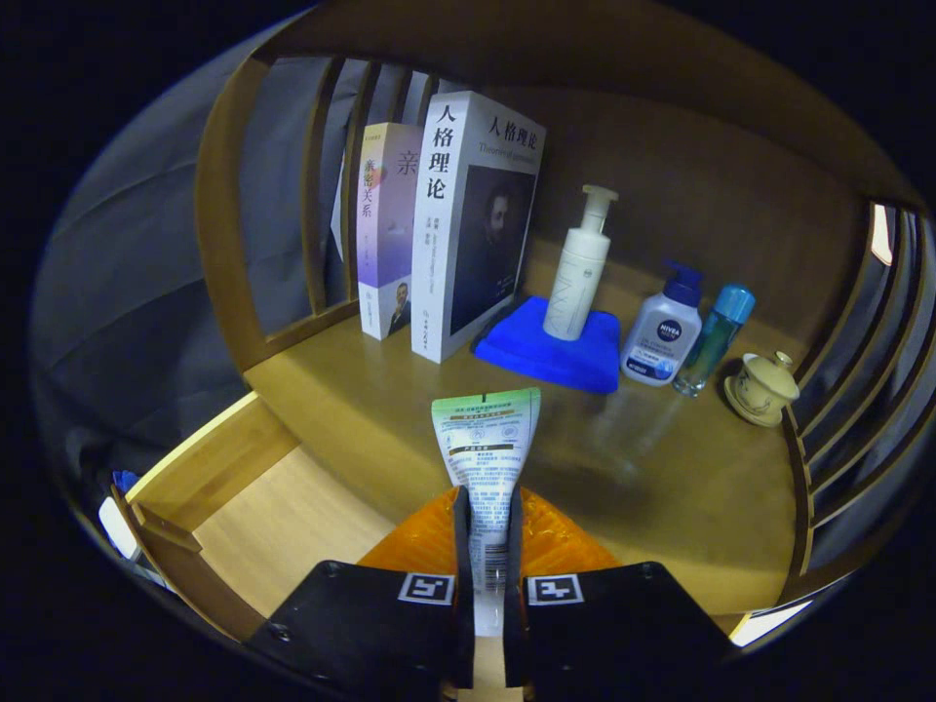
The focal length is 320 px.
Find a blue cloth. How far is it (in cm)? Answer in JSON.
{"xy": [578, 364], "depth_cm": 27.5}
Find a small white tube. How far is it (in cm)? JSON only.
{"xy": [483, 422], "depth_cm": 15.6}
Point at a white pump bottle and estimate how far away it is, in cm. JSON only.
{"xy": [587, 245], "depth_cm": 25.6}
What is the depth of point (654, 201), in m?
0.28
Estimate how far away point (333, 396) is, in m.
0.23
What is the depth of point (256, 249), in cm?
55.4
